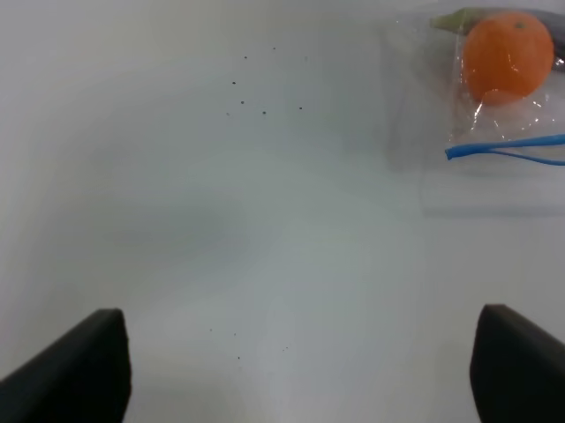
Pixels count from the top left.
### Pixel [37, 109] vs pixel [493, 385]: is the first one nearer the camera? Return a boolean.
false

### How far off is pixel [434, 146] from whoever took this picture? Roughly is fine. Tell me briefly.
Looking through the camera, pixel [434, 146] is about 456 millimeters away.

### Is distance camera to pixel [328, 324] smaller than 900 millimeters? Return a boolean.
true

